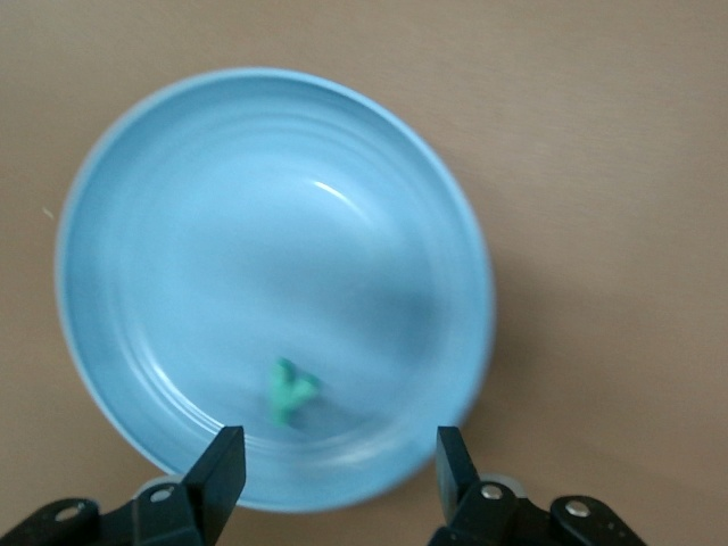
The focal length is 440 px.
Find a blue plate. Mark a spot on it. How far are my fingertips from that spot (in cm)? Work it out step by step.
Where the fingertips would meet: at (339, 444), depth ~ 16.4 cm
Blue plate: at (228, 205), depth ~ 20.7 cm
Forward = object depth - fingertip depth = 20.7 - 16.4 = 4.3 cm
Right of the fingertips ~ -5.5 cm
Down from the fingertips ~ -9.6 cm
Distance = sqrt(forward**2 + right**2 + down**2) = sqrt(4.3**2 + (-5.5)**2 + (-9.6)**2) = 11.9 cm
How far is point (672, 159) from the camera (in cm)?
18.2
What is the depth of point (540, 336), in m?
0.202
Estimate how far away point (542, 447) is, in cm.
21.1
